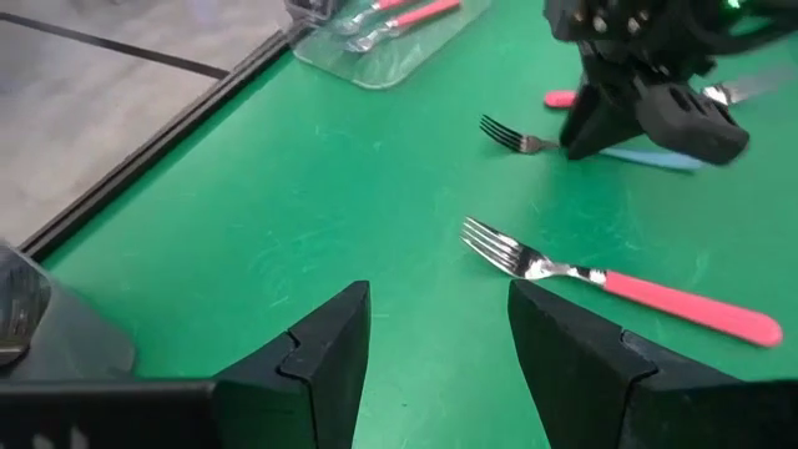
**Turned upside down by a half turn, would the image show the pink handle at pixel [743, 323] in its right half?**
no

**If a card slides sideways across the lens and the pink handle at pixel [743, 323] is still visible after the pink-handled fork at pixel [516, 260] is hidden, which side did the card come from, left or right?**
left

